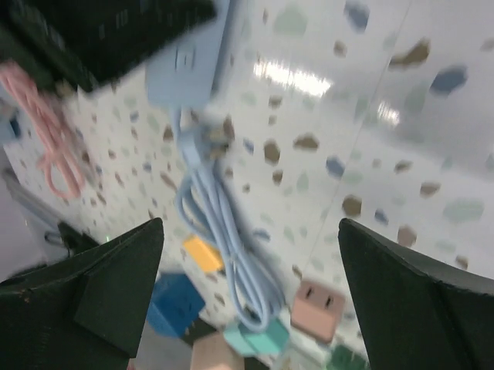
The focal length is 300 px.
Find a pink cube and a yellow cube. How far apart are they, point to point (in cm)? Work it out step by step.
Pink cube: pixel (318, 304), depth: about 25.9 cm
Yellow cube: pixel (206, 256), depth: about 30.8 cm
Difference across the image: about 10.8 cm
Depth difference = 30.8 - 25.9 = 4.9 cm
Total distance = sqrt(difference across the image^2 + depth difference^2) = sqrt(10.8^2 + 4.9^2) = 11.9 cm
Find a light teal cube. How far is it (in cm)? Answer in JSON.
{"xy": [270, 342], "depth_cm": 33.0}
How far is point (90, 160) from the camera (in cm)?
39.8
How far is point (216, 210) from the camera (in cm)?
27.3
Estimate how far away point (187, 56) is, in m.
0.19
